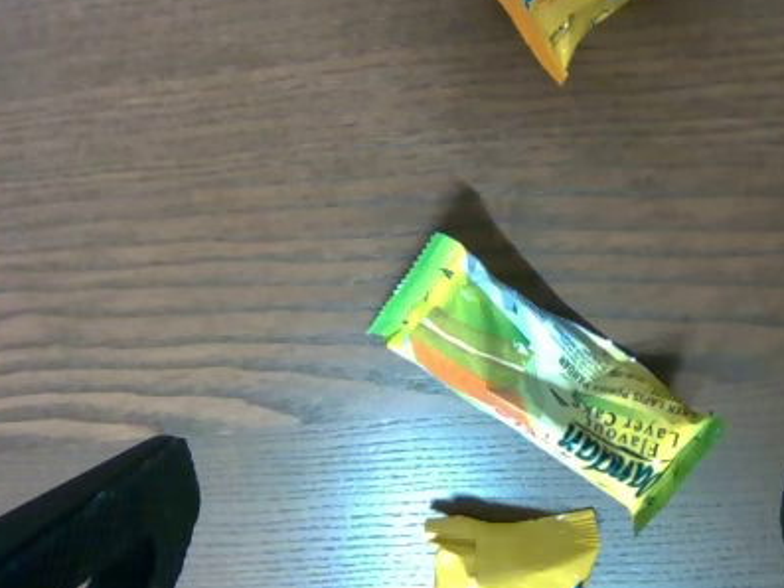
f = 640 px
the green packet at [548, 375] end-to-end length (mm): 117
